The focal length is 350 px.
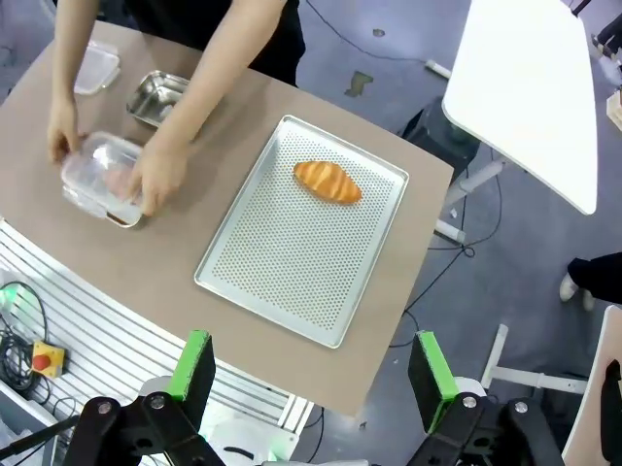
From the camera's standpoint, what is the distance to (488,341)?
1.63m

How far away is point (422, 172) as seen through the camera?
0.76 m

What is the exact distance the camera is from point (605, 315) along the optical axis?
90.3 centimetres

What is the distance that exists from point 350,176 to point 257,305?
0.33 meters

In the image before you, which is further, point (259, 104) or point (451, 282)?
point (451, 282)

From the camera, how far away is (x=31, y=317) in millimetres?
698

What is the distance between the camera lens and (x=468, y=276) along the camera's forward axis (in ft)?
5.53

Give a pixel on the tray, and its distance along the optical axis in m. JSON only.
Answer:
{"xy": [283, 252], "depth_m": 0.684}

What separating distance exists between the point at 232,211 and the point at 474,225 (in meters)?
1.48

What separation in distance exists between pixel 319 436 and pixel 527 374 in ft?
3.19

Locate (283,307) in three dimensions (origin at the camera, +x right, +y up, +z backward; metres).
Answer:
(-0.055, -0.127, -0.662)

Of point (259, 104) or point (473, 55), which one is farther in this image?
point (473, 55)

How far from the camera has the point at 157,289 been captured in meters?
0.64

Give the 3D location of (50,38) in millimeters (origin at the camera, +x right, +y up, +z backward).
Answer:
(-1863, 1438, -1691)

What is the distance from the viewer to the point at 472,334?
1625 millimetres

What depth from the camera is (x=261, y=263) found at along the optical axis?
67.5cm

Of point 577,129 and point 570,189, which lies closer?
point 570,189

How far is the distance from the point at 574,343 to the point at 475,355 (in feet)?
2.62
